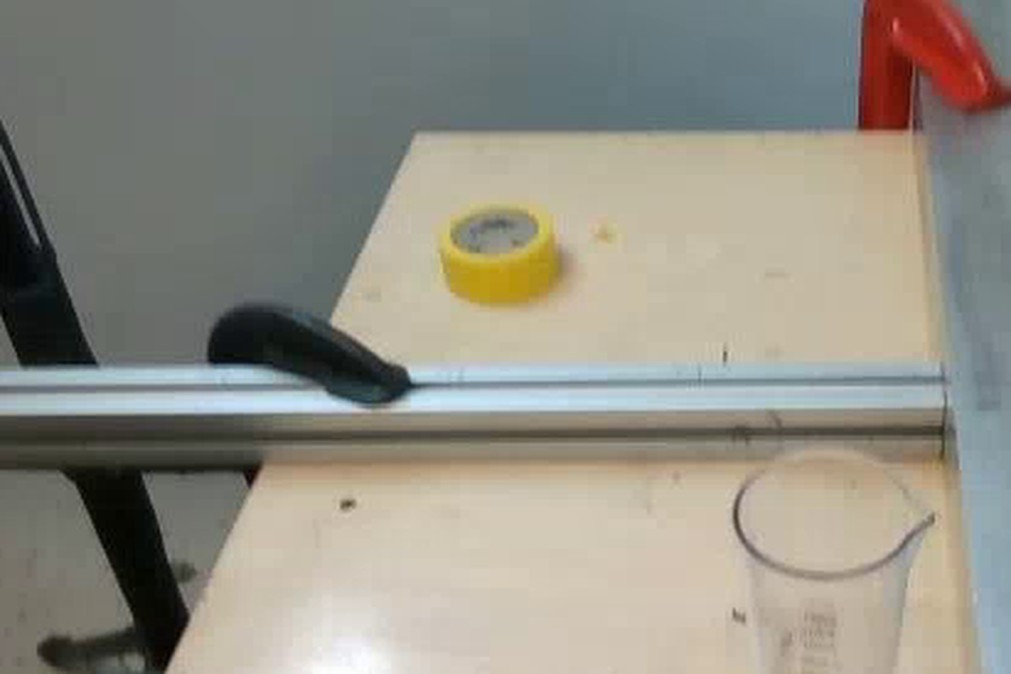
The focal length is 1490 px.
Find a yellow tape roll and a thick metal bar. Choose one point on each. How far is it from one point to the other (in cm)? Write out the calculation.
Yellow tape roll: at (498, 249), depth ≈ 70.9 cm
Thick metal bar: at (141, 416), depth ≈ 62.4 cm
Offset in the image plane ≈ 15.8 cm
Depth offset = 70.9 - 62.4 = 8.5 cm
Distance = sqrt(offset in the image plane^2 + depth offset^2) = sqrt(15.8^2 + 8.5^2) = 17.9 cm
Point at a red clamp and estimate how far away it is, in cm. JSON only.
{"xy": [913, 28], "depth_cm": 74.6}
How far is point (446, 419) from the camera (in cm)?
61.7
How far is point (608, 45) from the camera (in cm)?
101.8
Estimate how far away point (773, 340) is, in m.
0.666
